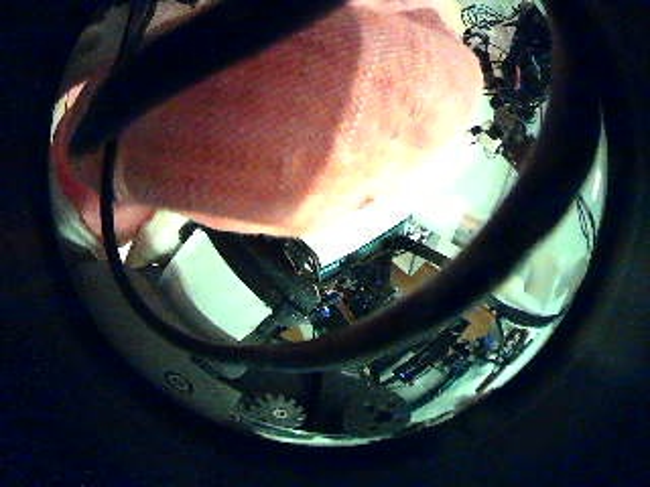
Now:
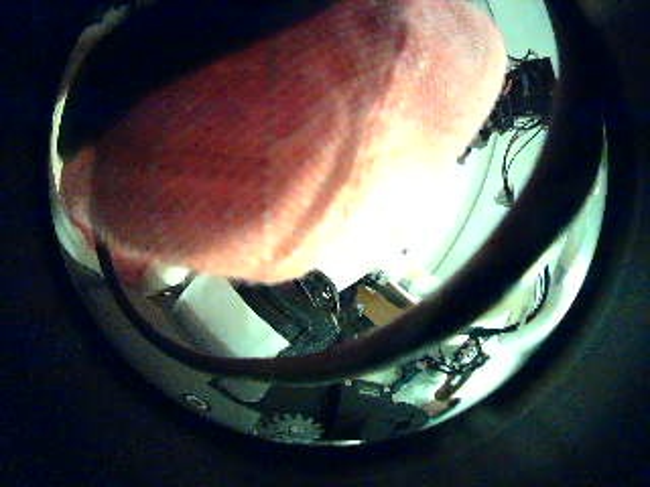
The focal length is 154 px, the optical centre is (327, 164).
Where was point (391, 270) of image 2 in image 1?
[435, 220]
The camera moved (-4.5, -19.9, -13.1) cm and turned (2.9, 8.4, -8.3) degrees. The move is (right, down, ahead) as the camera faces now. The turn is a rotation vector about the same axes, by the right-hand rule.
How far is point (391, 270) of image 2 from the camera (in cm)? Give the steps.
Same point in image 1: (435, 220)
Lens distortion: too large to triangulate
Depth by eye: about 44.0 cm
